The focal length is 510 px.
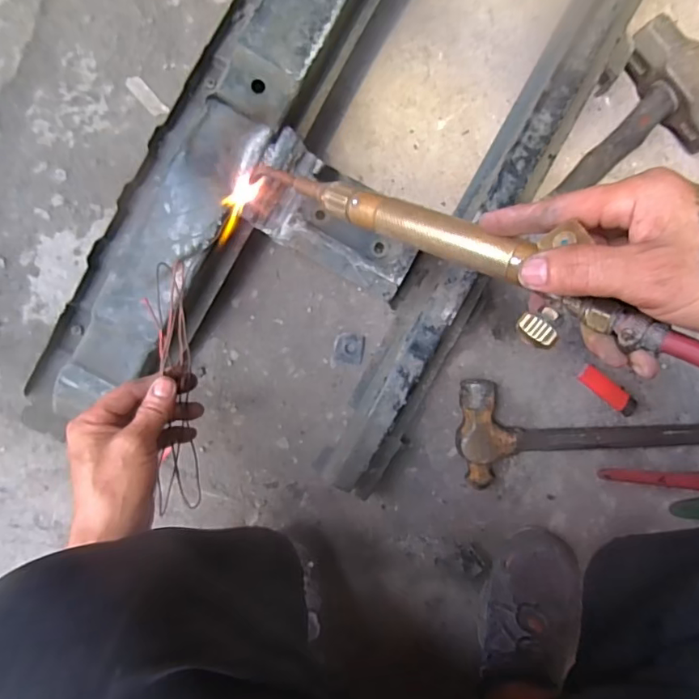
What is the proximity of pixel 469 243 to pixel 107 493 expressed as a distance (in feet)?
0.965

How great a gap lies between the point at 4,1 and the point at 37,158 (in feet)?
0.597

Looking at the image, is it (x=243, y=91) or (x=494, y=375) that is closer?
(x=243, y=91)

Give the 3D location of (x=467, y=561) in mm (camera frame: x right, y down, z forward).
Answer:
(136, 244, 585)

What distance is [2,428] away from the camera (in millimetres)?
528

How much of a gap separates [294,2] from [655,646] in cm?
58.2

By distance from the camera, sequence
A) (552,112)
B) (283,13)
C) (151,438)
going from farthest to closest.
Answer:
(552,112)
(283,13)
(151,438)

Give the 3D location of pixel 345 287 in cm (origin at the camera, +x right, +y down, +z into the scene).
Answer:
(-0.4, -7.1, 58.4)

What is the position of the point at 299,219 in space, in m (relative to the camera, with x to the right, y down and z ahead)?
(-0.050, -0.131, 0.512)

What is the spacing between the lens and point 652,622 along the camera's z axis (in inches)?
11.97

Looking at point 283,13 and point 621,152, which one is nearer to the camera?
point 283,13

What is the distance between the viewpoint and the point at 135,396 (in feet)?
1.323

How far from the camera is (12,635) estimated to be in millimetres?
159

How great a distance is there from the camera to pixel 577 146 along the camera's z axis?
2.029 ft

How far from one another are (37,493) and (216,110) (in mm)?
423

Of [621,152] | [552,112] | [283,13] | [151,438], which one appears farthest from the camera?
[621,152]

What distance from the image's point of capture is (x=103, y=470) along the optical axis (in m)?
0.356

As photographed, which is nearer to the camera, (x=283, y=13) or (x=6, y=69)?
(x=283, y=13)

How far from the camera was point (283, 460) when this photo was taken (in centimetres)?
57.2

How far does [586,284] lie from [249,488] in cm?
43.9

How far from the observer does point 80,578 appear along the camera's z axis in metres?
0.174

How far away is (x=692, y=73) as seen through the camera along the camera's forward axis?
573 millimetres

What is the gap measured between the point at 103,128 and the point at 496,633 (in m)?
0.699
